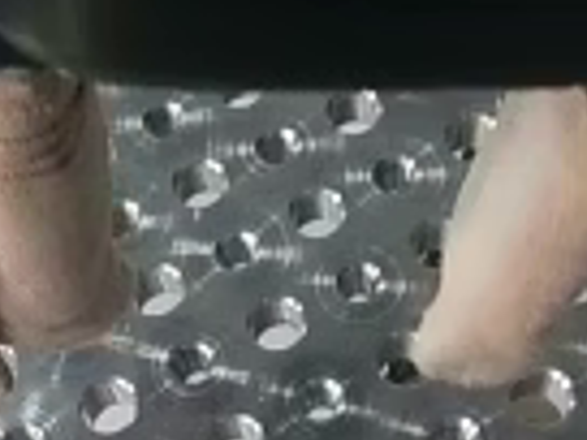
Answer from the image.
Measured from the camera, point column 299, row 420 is 19 cm away.
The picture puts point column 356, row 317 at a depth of 20 cm.
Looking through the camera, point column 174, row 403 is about 19 cm away.
